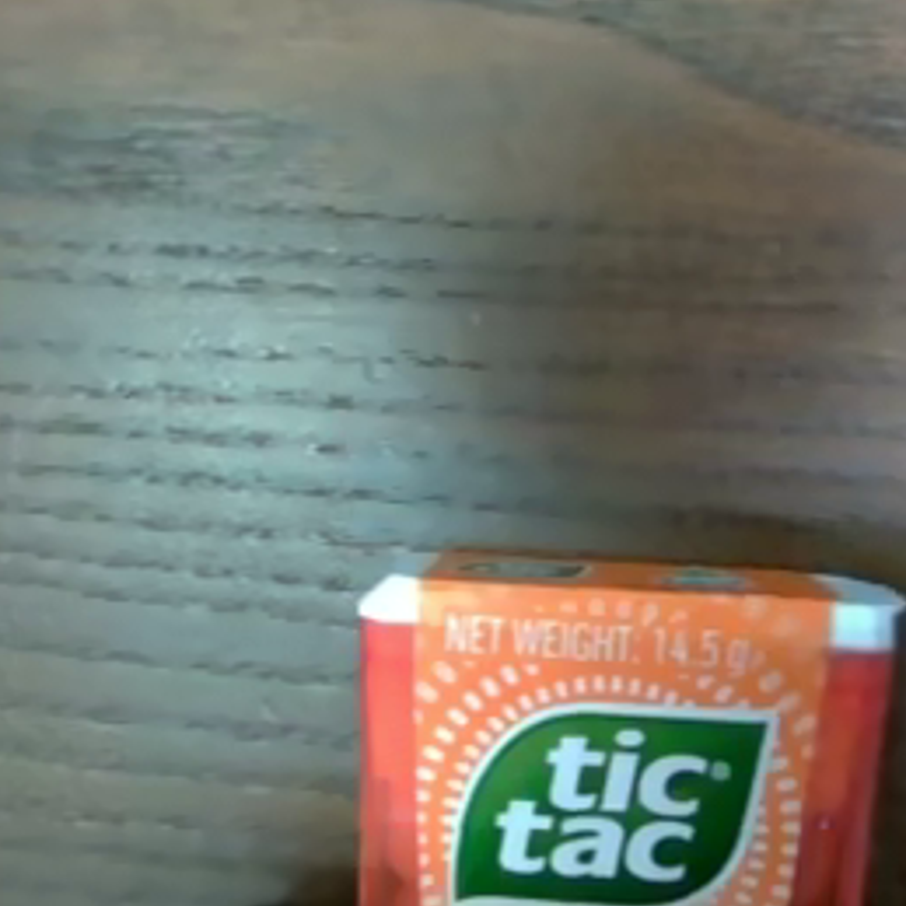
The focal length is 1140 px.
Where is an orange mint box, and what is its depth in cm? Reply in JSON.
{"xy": [627, 704], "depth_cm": 7.6}
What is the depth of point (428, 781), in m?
0.08
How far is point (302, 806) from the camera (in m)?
0.10
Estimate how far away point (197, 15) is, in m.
0.09
